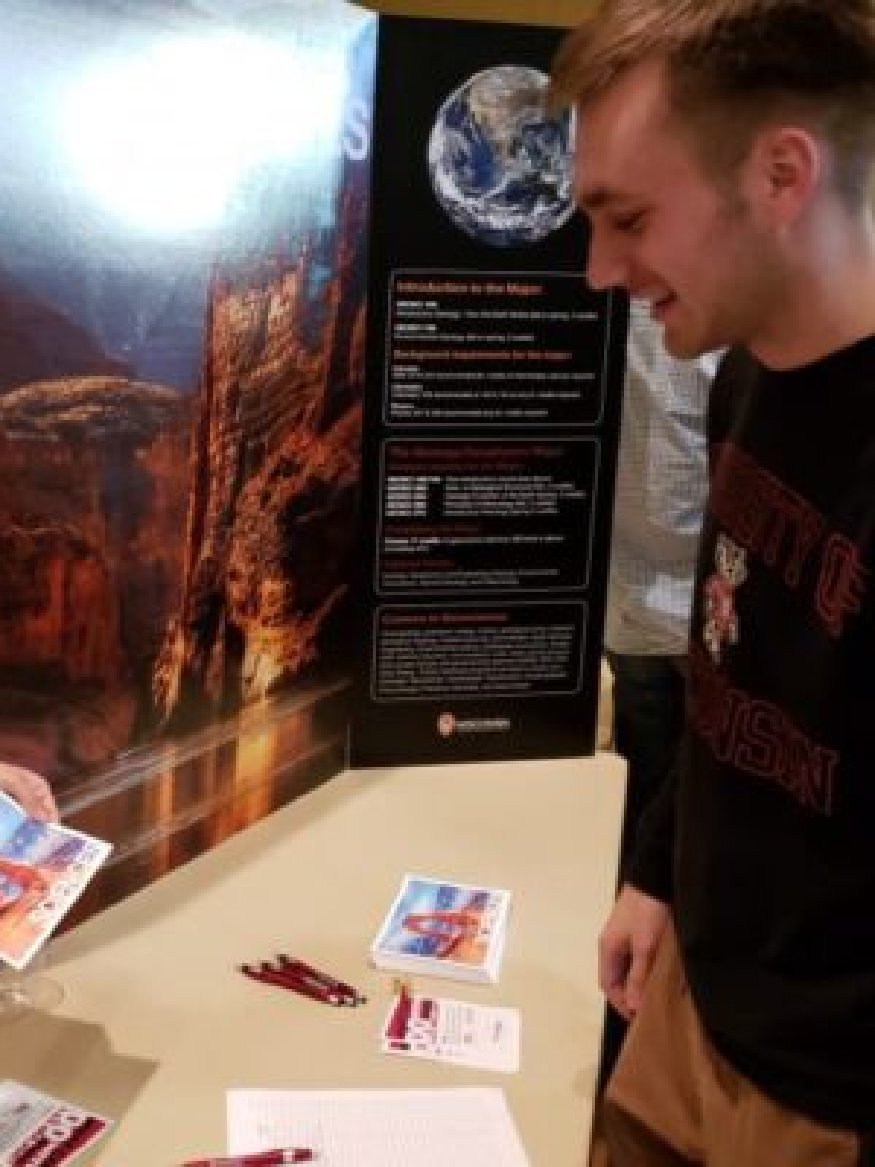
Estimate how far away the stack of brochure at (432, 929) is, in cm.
173.6
